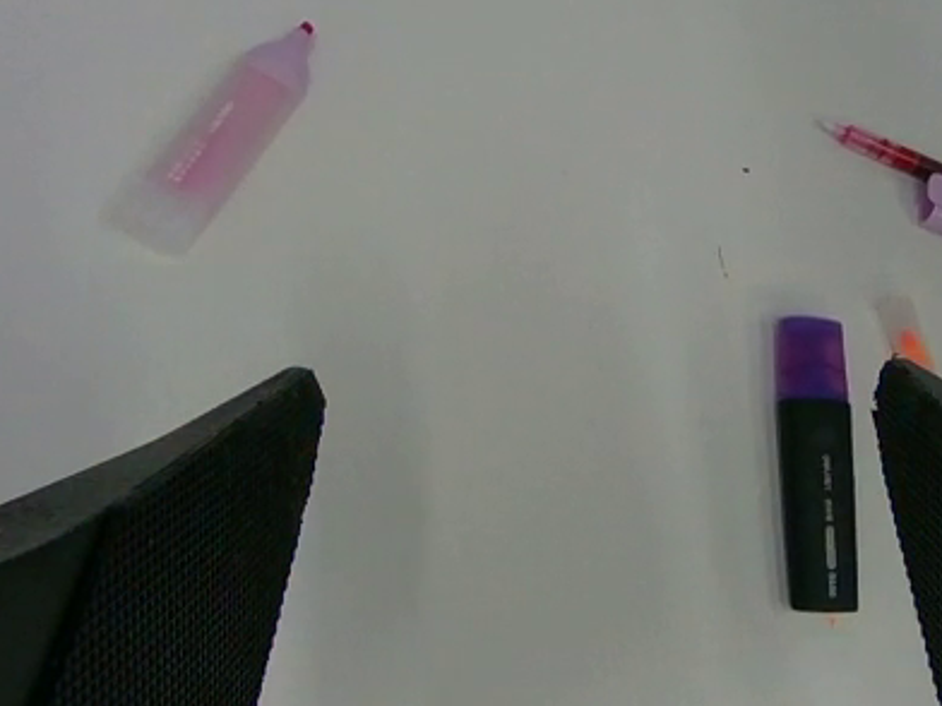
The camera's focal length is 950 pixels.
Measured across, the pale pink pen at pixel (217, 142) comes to 2.9 centimetres.
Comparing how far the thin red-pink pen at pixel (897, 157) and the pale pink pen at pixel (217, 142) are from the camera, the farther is the thin red-pink pen.
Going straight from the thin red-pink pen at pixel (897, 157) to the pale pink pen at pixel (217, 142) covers 27.4 centimetres.
